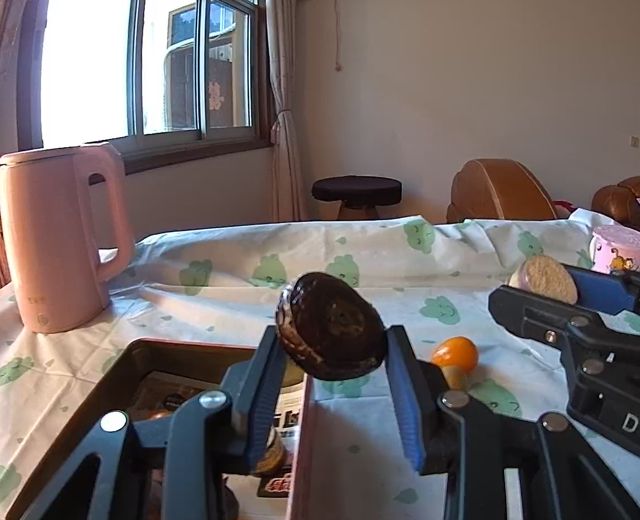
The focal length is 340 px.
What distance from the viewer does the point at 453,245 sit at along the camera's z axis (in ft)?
1.43

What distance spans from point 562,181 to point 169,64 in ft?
9.06

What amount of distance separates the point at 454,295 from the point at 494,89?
234.3cm

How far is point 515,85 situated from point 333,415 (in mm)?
2627

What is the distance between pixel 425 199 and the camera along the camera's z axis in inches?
97.43

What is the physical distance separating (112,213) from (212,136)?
5.388ft

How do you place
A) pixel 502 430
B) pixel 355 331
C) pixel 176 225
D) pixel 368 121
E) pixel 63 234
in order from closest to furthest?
1. pixel 502 430
2. pixel 355 331
3. pixel 63 234
4. pixel 176 225
5. pixel 368 121

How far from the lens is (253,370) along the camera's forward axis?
0.09m

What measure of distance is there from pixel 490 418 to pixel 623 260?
1.473ft

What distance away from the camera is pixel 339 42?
7.312ft

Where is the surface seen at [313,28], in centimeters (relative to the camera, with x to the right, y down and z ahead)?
(-6.7, -182.2, 223.4)

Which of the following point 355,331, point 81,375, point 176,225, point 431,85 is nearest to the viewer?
point 355,331

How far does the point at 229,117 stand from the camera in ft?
6.67

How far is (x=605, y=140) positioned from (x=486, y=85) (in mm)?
1093

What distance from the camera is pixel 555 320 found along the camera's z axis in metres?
0.10

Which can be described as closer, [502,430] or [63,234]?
[502,430]

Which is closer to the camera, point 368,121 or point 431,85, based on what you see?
point 431,85

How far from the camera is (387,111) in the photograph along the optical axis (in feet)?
7.64

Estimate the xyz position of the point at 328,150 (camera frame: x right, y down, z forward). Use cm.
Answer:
(6.1, -85.6, 256.0)

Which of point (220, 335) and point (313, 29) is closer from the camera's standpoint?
point (220, 335)

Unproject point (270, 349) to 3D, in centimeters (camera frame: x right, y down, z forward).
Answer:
(-1.5, 2.8, 10.2)

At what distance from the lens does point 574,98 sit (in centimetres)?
181.1

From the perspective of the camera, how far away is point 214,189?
5.891 ft
